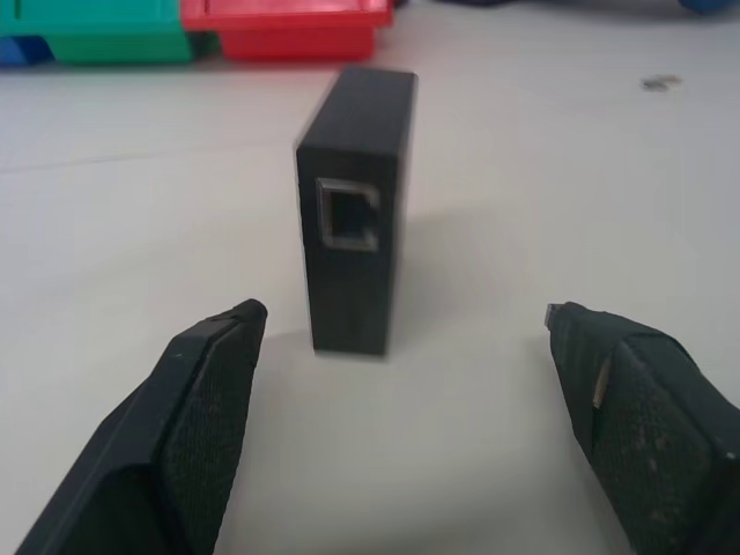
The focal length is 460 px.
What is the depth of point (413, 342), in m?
0.120
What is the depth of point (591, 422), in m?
0.078
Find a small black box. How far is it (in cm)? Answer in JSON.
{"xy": [355, 254], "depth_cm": 9.5}
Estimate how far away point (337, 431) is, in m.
0.101
